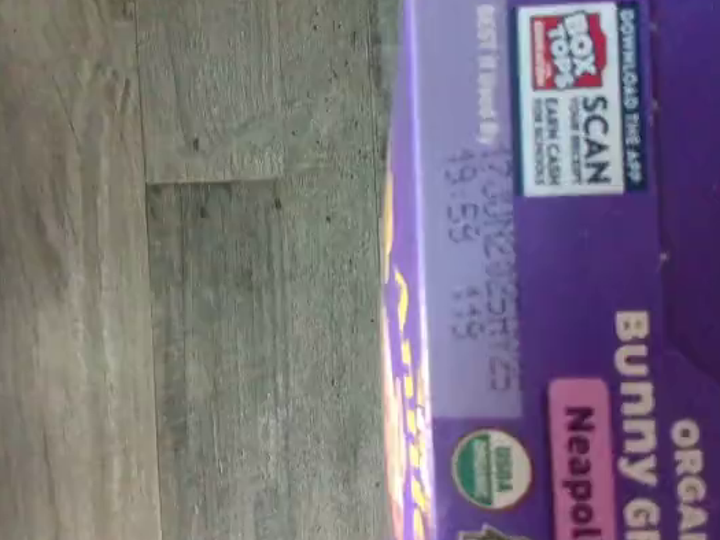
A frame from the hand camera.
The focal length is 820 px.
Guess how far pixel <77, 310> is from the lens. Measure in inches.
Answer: Maybe 19.7 inches.
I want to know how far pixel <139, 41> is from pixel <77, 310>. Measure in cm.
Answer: It's about 16.7 centimetres.
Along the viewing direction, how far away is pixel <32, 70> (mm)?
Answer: Roughly 498 millimetres from the viewpoint.
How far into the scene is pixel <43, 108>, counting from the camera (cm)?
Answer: I'd say 49.9 centimetres.
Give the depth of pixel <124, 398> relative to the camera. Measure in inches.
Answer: Roughly 19.7 inches.
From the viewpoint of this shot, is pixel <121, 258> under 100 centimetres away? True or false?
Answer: True.
